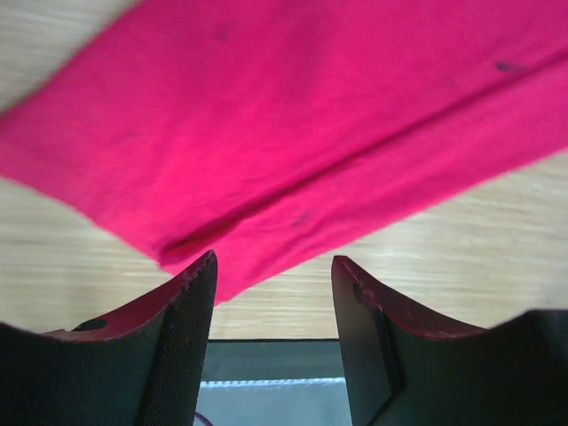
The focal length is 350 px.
* **far object point x=193, y=92 vs point x=419, y=188:** point x=419, y=188
* **point x=357, y=231 depth:** 11.4 inches
* **closer one (point x=130, y=35, point x=61, y=406):** point x=61, y=406
* **range point x=434, y=185 to point x=419, y=188:** 0.4 inches
* **camera-to-point x=545, y=249 distance:** 13.9 inches
